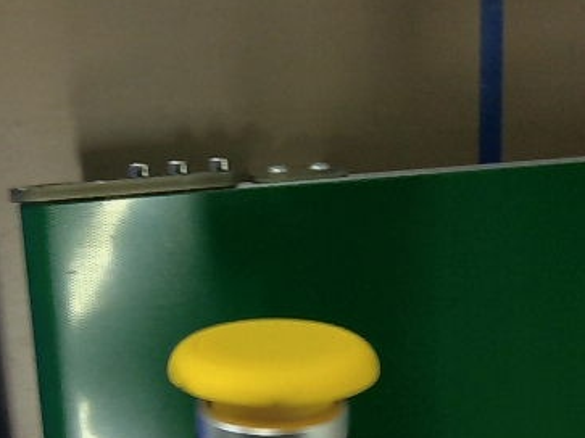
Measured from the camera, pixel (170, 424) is 25 centimeters away.
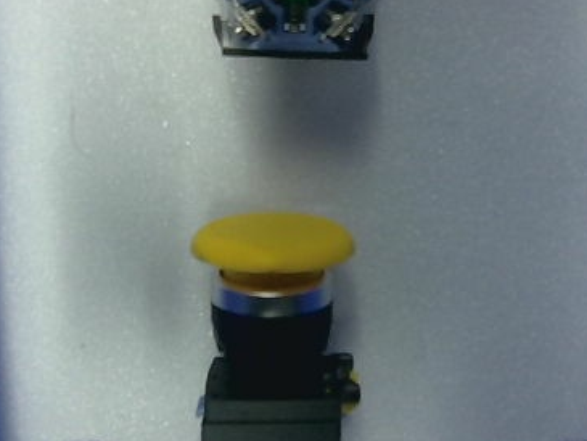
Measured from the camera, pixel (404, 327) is 22 centimeters away.
